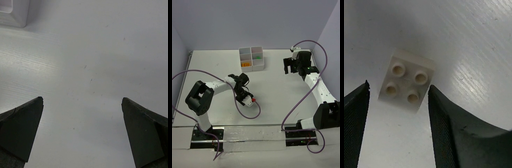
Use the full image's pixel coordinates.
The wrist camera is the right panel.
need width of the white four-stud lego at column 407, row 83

Around 0.031 meters across.

